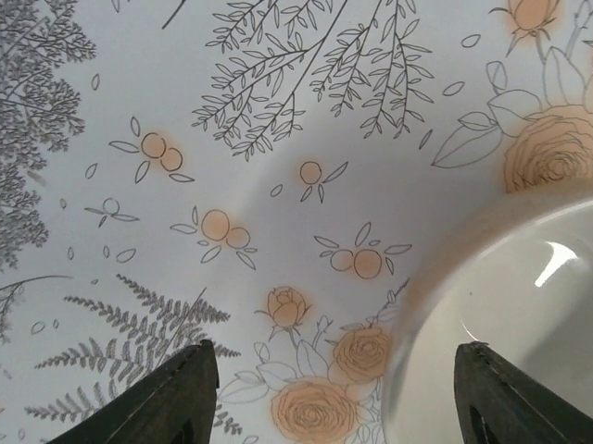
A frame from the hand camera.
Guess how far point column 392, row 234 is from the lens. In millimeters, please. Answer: approximately 151 mm
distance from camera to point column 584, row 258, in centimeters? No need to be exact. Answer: approximately 13 cm
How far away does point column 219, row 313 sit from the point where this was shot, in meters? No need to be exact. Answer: approximately 0.17 m
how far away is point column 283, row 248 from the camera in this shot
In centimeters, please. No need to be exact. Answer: approximately 16 cm
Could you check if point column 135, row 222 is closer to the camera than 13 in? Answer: yes
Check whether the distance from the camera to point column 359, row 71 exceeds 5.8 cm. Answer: yes
